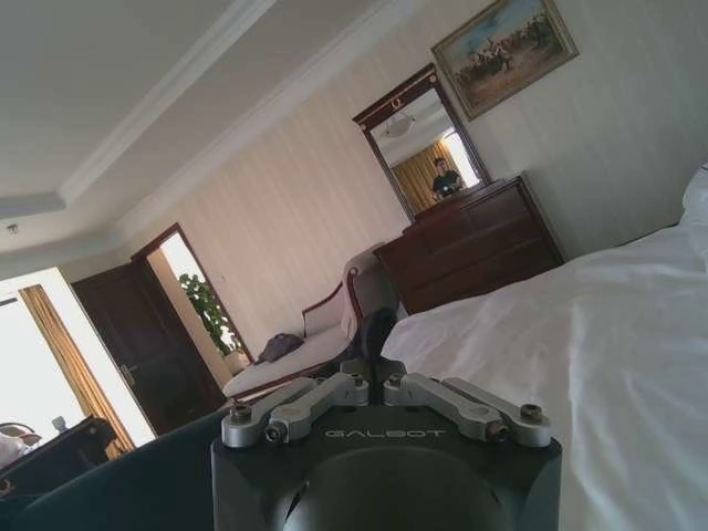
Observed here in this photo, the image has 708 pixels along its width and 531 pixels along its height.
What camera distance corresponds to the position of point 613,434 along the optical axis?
57.0 cm

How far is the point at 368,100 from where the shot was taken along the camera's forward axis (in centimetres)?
345.8

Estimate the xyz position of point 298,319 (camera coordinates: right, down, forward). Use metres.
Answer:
(-0.511, 0.497, 4.322)

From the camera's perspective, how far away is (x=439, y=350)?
120.2cm

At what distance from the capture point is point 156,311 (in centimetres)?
498.1

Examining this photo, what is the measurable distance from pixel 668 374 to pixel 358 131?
127.10 inches

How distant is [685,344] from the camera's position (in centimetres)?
67.4

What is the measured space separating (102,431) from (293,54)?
10.378 ft

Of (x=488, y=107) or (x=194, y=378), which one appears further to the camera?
(x=194, y=378)

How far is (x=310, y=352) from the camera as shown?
11.670ft

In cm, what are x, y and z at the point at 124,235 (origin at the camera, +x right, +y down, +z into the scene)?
(-262.1, -40.0, 501.5)

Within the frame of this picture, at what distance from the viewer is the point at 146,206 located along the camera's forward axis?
4.685 m

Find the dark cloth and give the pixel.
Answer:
(122, 491)

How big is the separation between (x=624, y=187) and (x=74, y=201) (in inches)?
171.80

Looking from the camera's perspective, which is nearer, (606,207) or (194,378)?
(606,207)

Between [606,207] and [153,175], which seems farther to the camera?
[153,175]

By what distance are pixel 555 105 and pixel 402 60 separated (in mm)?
1165

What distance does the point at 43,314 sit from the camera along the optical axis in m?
4.525
